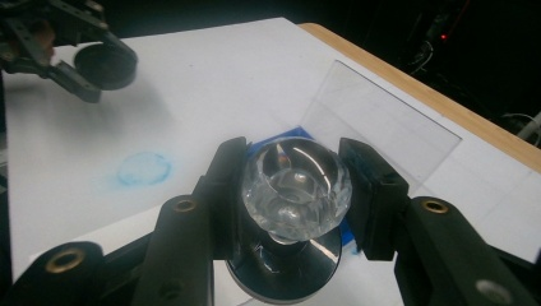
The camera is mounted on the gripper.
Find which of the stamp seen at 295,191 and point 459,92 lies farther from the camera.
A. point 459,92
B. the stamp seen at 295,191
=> A
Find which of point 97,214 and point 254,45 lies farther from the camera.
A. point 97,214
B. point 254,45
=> B
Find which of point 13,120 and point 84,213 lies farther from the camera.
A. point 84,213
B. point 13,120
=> B
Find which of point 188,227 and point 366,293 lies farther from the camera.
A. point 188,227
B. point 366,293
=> B
